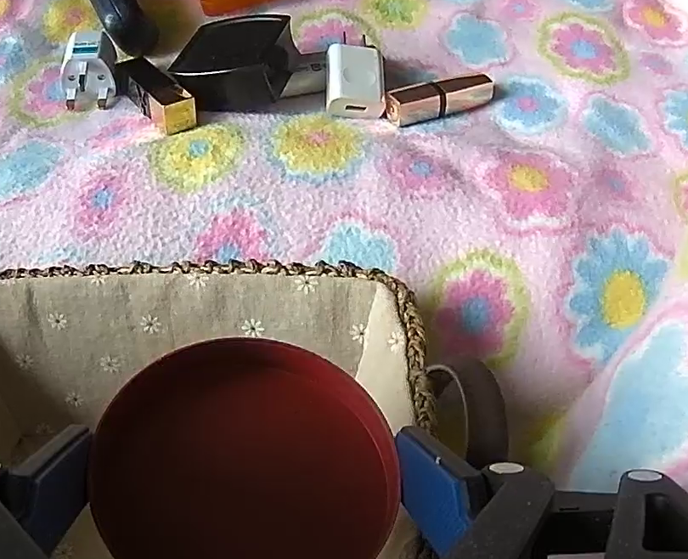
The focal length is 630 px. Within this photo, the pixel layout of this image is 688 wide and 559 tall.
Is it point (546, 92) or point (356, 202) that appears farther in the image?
point (546, 92)

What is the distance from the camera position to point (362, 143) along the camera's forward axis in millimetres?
337

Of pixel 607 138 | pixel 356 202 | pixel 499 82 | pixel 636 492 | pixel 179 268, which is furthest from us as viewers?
pixel 499 82

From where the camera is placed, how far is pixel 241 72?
1.102 feet

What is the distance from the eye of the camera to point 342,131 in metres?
0.349

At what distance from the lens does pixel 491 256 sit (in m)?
0.292

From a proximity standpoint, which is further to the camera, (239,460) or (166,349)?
(166,349)

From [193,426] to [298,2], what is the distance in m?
0.387

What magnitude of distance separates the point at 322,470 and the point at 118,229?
20.7cm

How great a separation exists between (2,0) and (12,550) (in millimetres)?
497

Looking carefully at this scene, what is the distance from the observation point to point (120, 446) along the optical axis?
12.8 centimetres

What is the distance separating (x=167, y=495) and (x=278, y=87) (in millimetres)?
277

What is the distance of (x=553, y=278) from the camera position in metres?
0.284

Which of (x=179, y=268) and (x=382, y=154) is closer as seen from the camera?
(x=179, y=268)

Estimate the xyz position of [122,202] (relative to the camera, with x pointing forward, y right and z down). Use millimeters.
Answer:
(303, -110, -39)

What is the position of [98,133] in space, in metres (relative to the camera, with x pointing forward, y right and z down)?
(0.348, -0.143, -0.087)

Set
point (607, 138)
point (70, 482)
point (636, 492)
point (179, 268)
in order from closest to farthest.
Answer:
point (636, 492), point (70, 482), point (179, 268), point (607, 138)

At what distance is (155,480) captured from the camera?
12.5 cm

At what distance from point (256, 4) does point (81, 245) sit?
0.790 feet

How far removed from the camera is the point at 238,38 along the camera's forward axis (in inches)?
13.88

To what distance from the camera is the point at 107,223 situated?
0.977ft

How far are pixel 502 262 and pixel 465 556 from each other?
9.05 inches

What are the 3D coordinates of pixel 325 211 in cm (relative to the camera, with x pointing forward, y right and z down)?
(30.6, -0.9, -3.3)
